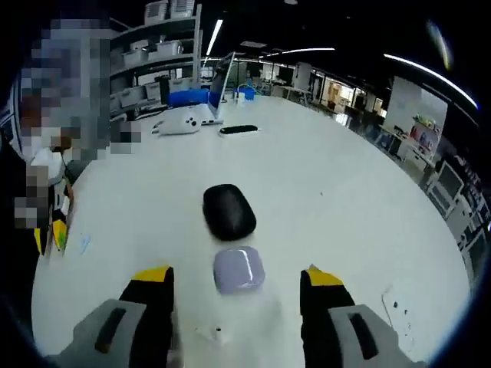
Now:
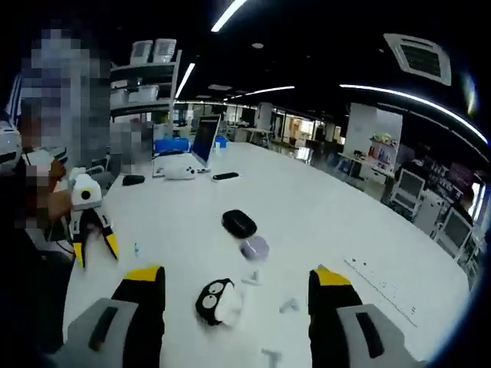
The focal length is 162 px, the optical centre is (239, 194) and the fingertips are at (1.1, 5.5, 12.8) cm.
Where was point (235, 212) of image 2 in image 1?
[223, 191]
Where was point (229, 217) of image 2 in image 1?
[211, 199]
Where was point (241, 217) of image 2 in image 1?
[230, 202]
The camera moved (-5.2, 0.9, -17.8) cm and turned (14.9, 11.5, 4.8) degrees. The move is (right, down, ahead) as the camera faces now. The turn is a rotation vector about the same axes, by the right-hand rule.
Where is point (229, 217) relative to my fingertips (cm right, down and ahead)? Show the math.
In image 1: (211, 199)
Lens distortion: small
Without the rotation = (211, 199) rotated by (-14.9, -11.5, -4.8) degrees = (176, 248)
Disparity in x = 176 - 229 = -53 px
Pixels from centre = 176 - 239 = -63 px
Depth = (focal length · move right - pixels from centre · move ahead) / disparity = (162 · (-5.2) - (-63) · (-17.8)) / (-53) = (-842.4 - 1121.4) / (-53) = -1963.8 / (-53) = 37.1 cm
Right of the camera = (x - centre x) · depth / focal length = (229 - 239) · 37.1 / 162 = -2.3 cm
Down from the camera = (y - centre y) · depth / focal length = (217 - 194) · 37.1 / 162 = 5.3 cm
Offset = (right, down, depth) - fingertips = (-2.3, 5.3, 37.1) - (1.1, 5.5, 12.8) = (-3.4, -0.2, 24.3) cm
Between the fingers? no
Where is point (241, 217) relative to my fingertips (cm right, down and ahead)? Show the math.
In image 1: (230, 202)
Lens distortion: small
Without the rotation = (230, 202) rotated by (-14.9, -11.5, -4.8) degrees = (198, 249)
Disparity in x = 198 - 241 = -43 px
Pixels from centre = 198 - 239 = -41 px
Depth = (focal length · move right - pixels from centre · move ahead) / disparity = (162 · (-5.2) - (-41) · (-17.8)) / (-43) = (-842.4 - 729.8) / (-43) = -1572.2 / (-43) = 36.6 cm
Right of the camera = (x - centre x) · depth / focal length = (241 - 239) · 36.6 / 162 = 0.5 cm
Down from the camera = (y - centre y) · depth / focal length = (217 - 194) · 36.6 / 162 = 5.2 cm
Offset = (right, down, depth) - fingertips = (0.5, 5.2, 36.6) - (1.1, 5.5, 12.8) = (-0.6, -0.3, 23.8) cm
Between the fingers? no
